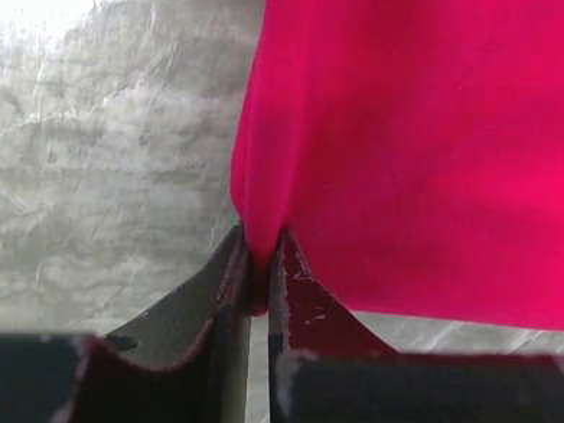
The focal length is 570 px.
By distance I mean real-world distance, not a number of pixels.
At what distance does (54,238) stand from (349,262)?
0.257 feet

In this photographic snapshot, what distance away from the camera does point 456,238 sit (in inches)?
6.15

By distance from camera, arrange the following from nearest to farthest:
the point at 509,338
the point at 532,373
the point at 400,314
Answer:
the point at 532,373, the point at 400,314, the point at 509,338

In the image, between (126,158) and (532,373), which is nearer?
(532,373)

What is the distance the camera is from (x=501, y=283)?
0.17m

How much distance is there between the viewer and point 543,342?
0.649 feet

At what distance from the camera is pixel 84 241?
0.485 ft

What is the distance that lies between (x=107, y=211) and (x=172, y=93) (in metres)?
0.04

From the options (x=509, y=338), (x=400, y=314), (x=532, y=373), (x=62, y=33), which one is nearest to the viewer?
(x=532, y=373)

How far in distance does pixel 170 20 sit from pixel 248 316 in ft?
0.21

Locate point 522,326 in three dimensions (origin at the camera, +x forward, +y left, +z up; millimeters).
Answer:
(182, -77, -37)

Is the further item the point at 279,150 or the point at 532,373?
the point at 279,150

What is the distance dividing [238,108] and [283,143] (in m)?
0.01

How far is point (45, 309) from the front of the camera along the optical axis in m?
0.16

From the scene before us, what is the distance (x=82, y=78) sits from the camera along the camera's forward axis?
12.3cm

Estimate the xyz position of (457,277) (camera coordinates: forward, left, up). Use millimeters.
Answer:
(165, -51, -19)

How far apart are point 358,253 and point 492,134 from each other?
0.153ft

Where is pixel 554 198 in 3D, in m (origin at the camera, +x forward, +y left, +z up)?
(0.152, -0.074, 0.004)

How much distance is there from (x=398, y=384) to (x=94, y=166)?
11.7 cm

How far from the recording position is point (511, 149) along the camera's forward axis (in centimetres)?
14.2

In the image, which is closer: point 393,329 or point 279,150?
point 279,150

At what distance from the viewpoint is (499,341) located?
0.19 m

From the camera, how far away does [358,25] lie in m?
0.12
